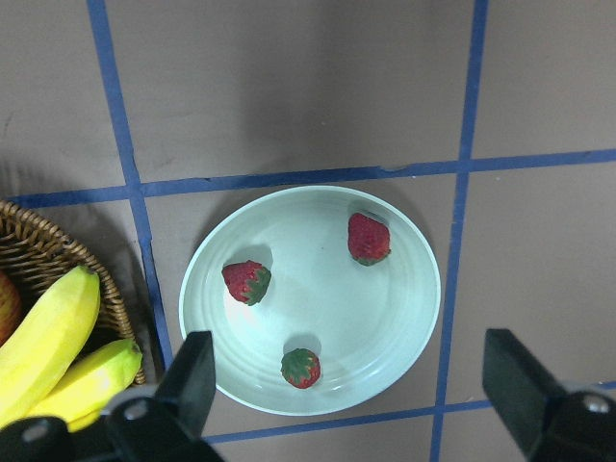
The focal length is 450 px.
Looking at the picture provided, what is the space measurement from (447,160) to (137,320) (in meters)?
0.271

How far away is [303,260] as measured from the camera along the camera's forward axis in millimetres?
347

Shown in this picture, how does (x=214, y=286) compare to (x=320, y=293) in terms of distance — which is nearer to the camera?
(x=214, y=286)

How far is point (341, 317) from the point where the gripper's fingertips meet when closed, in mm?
215

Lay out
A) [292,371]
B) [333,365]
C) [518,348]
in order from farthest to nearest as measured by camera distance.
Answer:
[333,365] → [292,371] → [518,348]

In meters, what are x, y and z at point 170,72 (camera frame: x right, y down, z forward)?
(-0.094, -0.102, 0.293)

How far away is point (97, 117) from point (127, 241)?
0.089 metres

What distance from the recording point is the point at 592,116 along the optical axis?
1.134ft

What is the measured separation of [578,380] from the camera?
44.8 cm

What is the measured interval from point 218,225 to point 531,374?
0.757 ft

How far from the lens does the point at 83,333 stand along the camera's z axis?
0.284 metres

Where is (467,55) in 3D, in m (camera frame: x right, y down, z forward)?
(0.106, -0.122, 0.315)

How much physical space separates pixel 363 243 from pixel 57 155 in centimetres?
21.8

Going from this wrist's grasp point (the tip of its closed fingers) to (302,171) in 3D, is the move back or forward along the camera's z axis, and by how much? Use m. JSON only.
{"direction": "forward", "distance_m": 0.170}

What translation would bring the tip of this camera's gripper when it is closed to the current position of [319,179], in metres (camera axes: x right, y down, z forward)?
(-0.009, -0.075, 0.173)

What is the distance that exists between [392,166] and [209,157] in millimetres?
134

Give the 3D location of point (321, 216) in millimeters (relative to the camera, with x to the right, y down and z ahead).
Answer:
(5, -10, 332)

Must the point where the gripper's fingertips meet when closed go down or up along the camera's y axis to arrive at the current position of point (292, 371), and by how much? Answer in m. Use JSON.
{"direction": "down", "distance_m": 0.075}

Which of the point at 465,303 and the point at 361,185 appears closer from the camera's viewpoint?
the point at 361,185

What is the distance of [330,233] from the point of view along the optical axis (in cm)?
34.1

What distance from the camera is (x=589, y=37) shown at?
0.322m

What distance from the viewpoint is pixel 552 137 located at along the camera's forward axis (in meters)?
0.347

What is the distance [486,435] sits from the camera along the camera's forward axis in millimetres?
459

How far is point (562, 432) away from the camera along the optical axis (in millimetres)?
88

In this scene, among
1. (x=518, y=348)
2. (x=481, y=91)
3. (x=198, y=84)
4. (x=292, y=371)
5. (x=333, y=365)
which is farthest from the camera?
(x=333, y=365)

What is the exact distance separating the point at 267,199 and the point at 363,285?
112mm

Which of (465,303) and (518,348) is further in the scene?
(465,303)
